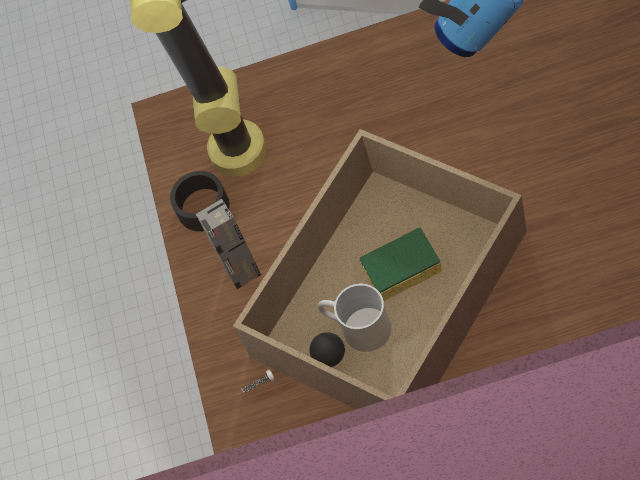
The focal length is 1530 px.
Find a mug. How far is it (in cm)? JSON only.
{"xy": [360, 317], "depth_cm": 249.3}
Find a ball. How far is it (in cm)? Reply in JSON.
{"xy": [327, 349], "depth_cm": 242.1}
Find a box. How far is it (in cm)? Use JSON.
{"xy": [228, 243], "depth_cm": 244.9}
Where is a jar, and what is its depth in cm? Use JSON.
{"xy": [475, 24], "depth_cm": 238.0}
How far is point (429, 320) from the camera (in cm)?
247.2
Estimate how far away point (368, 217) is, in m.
2.584
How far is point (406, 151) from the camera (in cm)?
249.4
